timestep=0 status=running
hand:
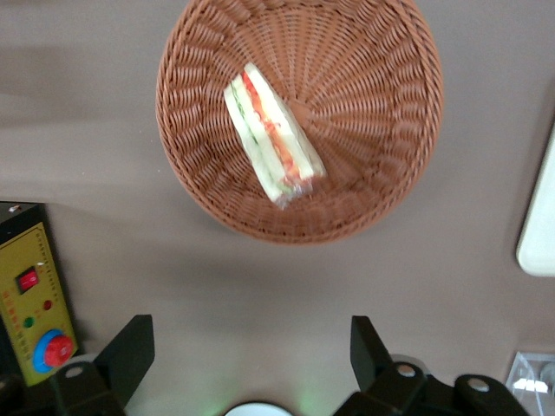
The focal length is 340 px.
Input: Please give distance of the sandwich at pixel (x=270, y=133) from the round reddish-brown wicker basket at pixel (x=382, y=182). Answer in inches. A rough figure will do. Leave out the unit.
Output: 6
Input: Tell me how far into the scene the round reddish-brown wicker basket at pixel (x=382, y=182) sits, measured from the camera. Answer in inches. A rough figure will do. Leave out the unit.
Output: 15
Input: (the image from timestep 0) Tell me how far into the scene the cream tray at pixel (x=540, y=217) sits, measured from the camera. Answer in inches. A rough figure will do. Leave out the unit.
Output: 17
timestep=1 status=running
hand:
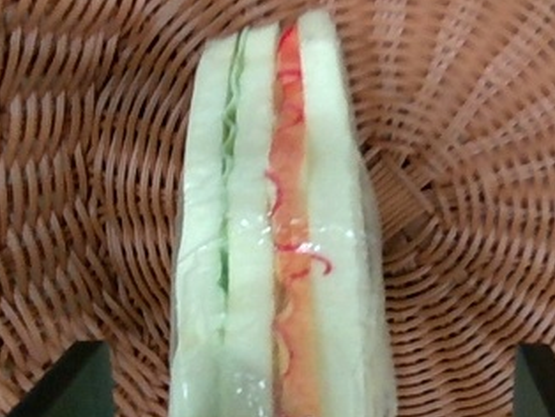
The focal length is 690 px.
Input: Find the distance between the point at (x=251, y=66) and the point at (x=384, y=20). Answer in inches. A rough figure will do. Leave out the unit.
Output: 2
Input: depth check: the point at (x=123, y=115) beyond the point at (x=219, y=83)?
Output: yes
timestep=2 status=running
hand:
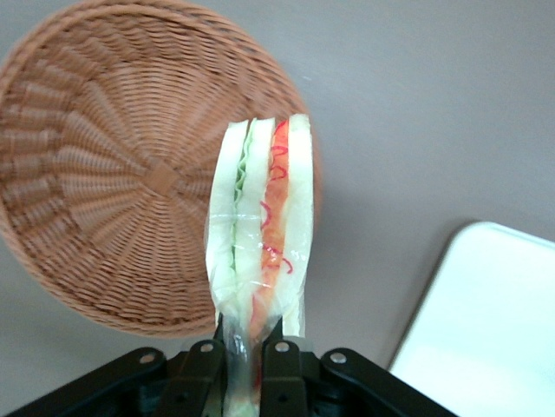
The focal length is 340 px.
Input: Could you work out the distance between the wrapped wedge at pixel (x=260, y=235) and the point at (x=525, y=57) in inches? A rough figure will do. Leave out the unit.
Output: 12
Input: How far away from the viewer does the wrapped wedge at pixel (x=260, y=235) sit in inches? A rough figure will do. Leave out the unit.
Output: 6
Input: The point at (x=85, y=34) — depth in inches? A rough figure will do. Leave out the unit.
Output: 11
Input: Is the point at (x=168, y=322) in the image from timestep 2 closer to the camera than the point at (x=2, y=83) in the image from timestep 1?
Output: no
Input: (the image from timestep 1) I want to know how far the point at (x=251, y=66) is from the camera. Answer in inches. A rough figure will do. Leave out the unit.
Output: 9
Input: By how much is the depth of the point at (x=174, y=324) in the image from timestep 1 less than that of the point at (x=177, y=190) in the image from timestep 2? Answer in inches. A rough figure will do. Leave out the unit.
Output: 6
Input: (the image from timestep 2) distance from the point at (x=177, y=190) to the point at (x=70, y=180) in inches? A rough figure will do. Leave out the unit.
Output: 4
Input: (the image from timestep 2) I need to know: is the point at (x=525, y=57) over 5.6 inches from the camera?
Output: yes
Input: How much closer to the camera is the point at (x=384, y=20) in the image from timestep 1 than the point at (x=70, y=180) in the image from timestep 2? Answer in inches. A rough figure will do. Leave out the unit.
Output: 4
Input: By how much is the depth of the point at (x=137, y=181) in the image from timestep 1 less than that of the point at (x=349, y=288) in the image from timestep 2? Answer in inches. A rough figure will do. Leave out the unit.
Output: 4
